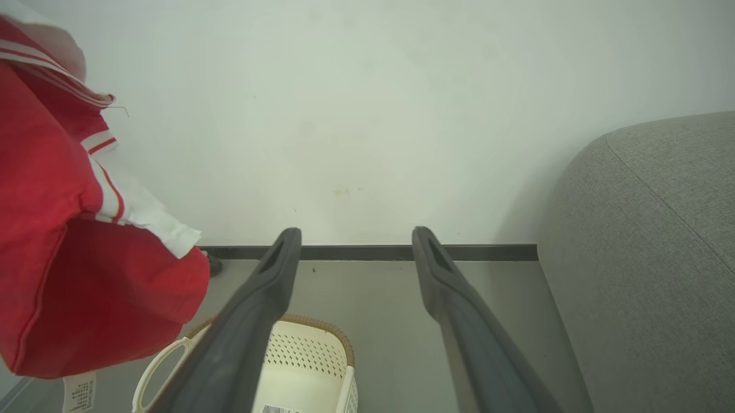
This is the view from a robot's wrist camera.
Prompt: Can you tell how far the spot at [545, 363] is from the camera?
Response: Estimated at 0.454 m.

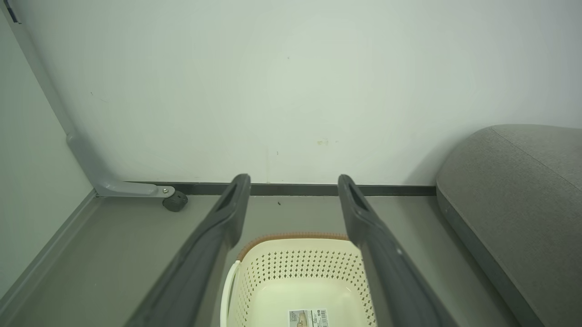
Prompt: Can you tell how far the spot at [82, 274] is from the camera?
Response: Estimated at 0.483 m.

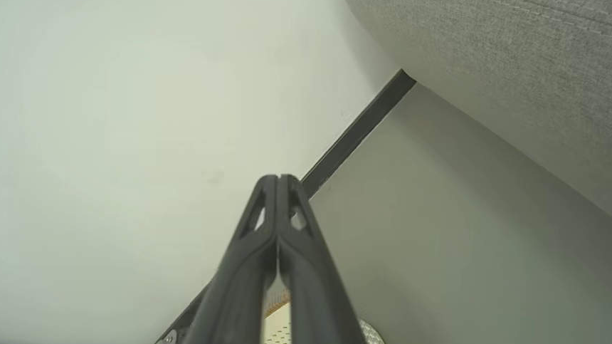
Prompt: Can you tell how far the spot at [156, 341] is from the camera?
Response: Estimated at 0.907 m.

